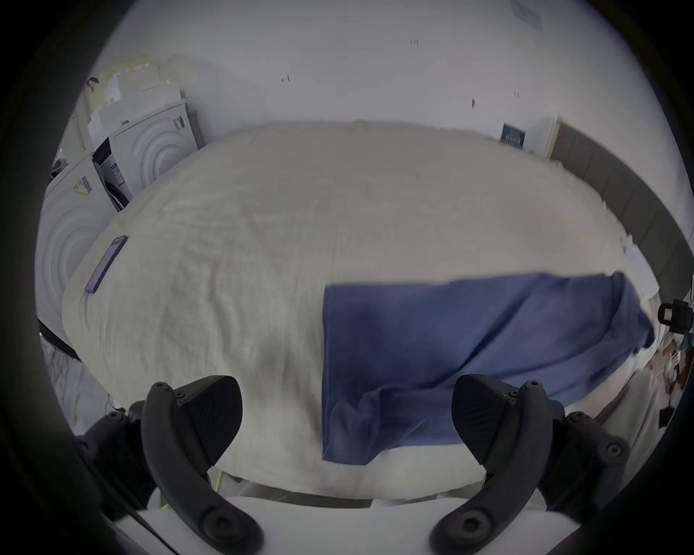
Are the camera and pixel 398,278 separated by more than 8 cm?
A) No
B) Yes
B
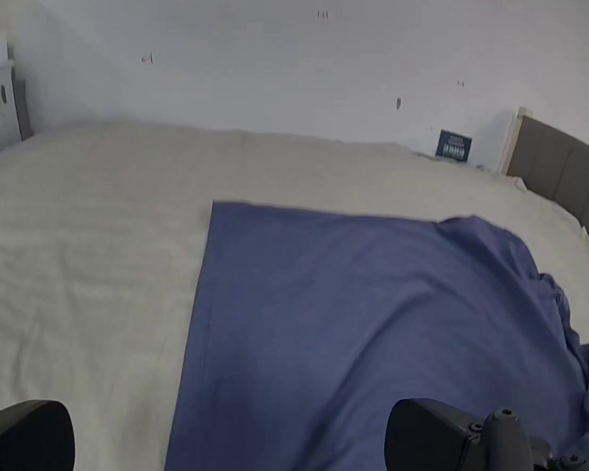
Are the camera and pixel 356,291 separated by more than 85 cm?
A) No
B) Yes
A
